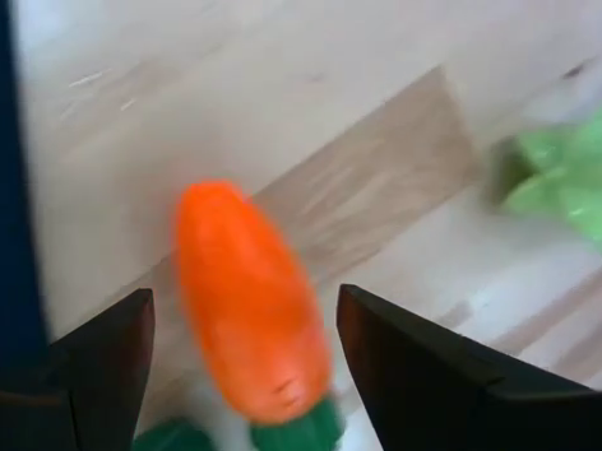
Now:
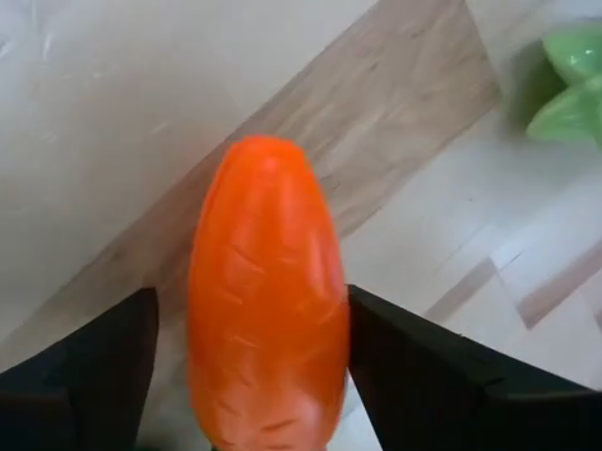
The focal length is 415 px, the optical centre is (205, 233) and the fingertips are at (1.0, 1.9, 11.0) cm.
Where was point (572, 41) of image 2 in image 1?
[539, 138]
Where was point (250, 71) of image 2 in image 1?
[279, 143]
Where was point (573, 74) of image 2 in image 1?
[540, 163]
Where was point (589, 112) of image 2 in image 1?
[553, 194]
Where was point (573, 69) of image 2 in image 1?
[541, 159]
